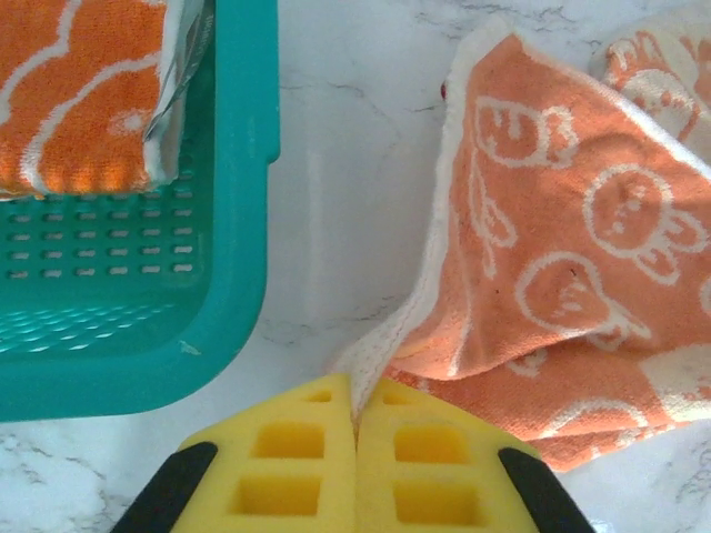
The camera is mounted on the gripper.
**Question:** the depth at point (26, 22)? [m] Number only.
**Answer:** 0.191

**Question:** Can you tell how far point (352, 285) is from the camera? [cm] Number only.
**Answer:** 21.5

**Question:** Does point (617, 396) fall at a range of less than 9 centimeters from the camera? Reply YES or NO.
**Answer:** NO.

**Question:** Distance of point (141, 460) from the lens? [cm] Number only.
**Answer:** 19.7

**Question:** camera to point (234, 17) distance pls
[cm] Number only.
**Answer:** 11.7

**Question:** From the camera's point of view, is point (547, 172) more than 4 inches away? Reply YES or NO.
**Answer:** YES.

